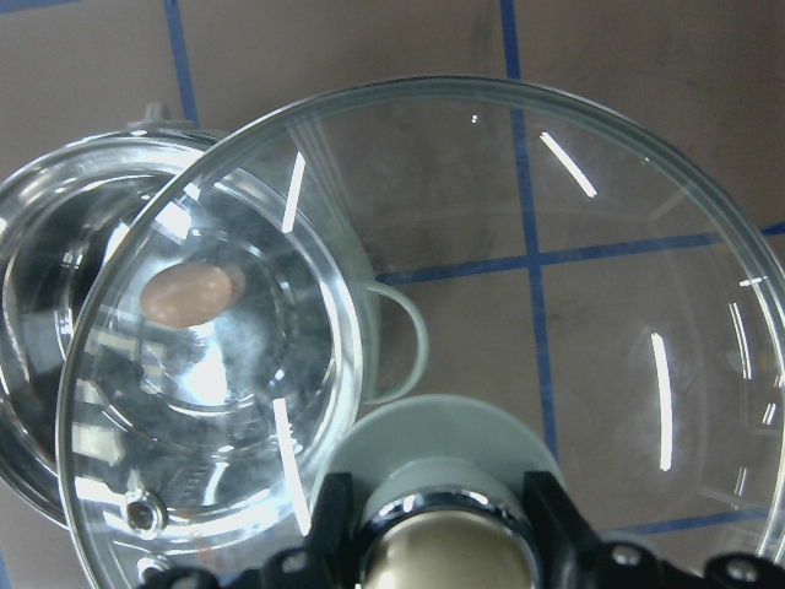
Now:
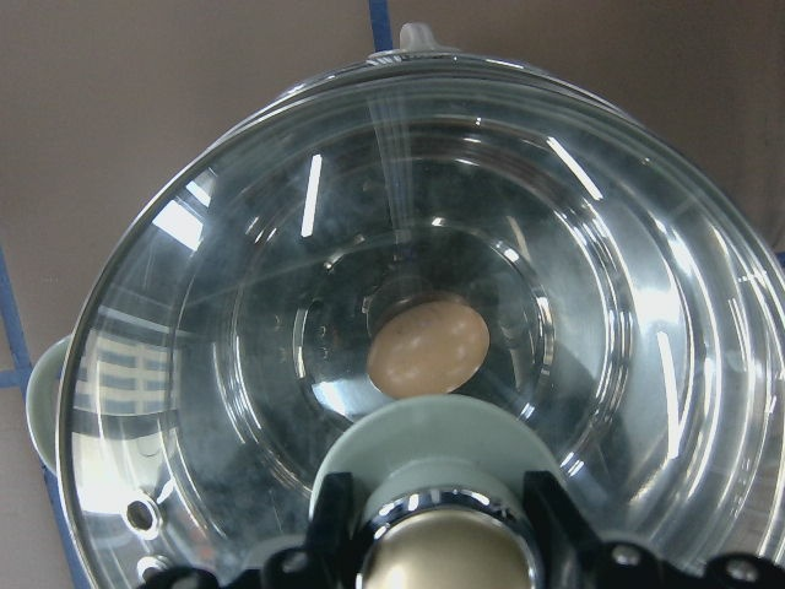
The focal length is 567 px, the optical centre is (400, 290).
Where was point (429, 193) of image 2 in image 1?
hidden
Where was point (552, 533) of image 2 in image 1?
on the gripper
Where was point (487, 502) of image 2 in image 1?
moved
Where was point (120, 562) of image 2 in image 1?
moved
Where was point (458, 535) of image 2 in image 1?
moved
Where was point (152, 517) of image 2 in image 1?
moved
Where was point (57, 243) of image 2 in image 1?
out of view
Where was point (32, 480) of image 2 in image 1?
out of view
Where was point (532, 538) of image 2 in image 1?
on the gripper
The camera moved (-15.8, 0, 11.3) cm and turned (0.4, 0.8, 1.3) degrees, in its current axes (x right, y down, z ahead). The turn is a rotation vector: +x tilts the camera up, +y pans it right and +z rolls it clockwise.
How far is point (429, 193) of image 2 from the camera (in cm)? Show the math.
Match in image 1: hidden, so can't triangulate
Depth ≈ 25.2 cm
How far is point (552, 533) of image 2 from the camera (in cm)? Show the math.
Match in image 1: it moves with the camera, so can't triangulate
Depth ≈ 13.0 cm
